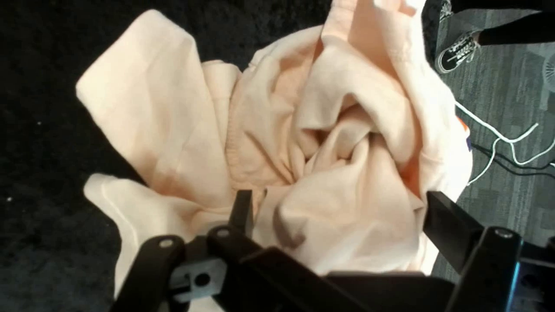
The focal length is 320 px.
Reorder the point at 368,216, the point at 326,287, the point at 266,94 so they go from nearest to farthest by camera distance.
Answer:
the point at 326,287, the point at 368,216, the point at 266,94

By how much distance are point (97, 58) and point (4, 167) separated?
7.0 cm

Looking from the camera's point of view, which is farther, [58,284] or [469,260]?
[58,284]

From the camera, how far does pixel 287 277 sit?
0.086 m

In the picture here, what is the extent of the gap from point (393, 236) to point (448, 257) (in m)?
0.023

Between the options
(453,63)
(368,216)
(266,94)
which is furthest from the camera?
(453,63)

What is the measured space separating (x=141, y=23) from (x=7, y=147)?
0.089 meters

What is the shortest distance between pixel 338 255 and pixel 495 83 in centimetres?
144.6

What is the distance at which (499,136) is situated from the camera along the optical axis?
1306 mm

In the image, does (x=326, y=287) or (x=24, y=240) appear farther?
(x=24, y=240)

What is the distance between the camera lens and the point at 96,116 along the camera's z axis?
158 millimetres

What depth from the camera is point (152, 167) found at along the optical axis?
16.5 centimetres

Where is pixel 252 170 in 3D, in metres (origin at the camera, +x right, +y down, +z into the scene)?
(-0.014, 0.007, 0.173)

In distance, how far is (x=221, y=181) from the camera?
164 mm

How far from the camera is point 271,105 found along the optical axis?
6.53 inches

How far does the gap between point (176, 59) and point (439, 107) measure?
130 mm

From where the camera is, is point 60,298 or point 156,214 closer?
point 156,214

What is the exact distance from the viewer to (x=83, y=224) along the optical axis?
0.554 feet

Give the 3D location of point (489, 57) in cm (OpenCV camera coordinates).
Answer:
(82.1, -39.2, 124.3)

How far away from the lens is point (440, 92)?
152 mm

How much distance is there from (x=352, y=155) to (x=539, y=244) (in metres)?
1.804

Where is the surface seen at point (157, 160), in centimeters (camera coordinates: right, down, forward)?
(-6.3, 0.1, 16.4)

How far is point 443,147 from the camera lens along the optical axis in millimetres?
153
